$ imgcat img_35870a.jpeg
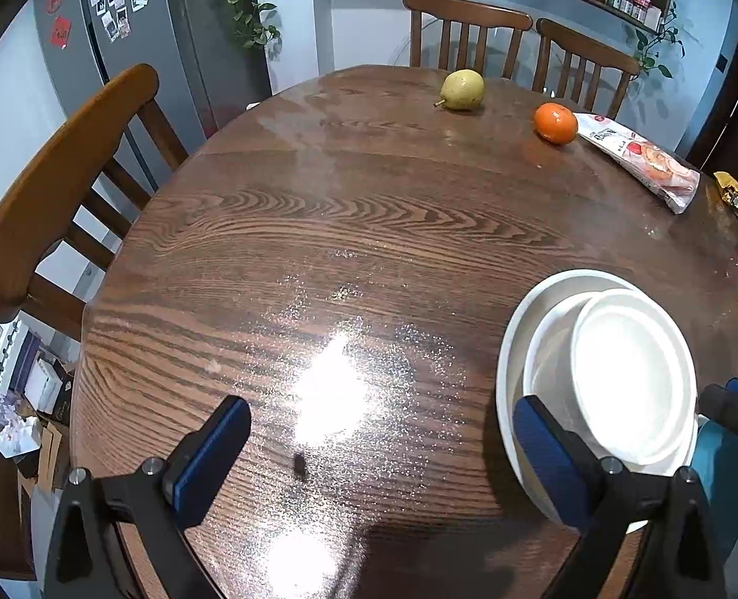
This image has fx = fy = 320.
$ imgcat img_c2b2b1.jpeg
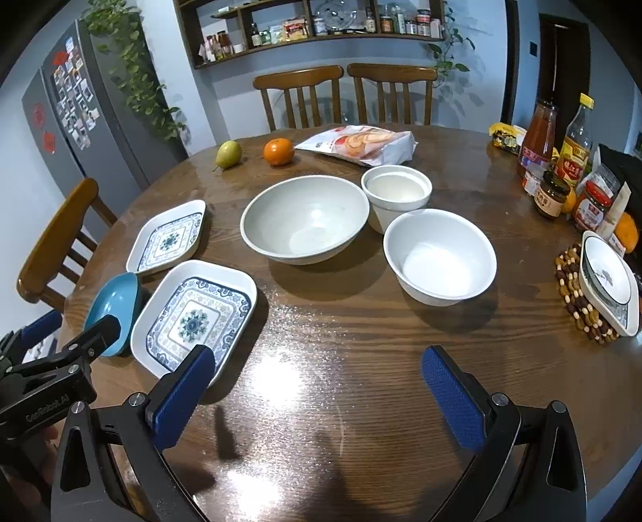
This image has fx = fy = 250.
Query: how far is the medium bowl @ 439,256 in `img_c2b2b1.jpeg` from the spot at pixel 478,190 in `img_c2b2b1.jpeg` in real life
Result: 0.197 m
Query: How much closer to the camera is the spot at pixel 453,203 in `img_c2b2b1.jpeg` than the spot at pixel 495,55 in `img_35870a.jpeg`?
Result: 0.560 m
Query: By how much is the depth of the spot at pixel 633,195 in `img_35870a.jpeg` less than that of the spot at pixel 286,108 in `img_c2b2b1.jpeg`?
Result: 0.858 m
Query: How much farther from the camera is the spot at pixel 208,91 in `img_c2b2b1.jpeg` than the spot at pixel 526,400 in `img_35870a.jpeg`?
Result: 0.937 m
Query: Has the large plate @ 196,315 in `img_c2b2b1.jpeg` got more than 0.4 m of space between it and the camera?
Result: No
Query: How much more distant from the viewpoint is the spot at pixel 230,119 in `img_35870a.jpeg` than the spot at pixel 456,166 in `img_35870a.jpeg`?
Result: 0.714 m
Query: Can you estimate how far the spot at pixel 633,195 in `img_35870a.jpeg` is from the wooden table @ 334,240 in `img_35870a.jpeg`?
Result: 0.374 m
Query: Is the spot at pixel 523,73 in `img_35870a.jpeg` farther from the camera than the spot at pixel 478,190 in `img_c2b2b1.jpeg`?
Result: Yes
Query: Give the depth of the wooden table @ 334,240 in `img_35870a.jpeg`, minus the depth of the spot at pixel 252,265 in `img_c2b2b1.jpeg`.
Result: -0.065 m
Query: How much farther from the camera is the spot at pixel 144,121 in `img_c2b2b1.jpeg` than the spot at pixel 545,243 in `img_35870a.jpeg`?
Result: 0.649 m
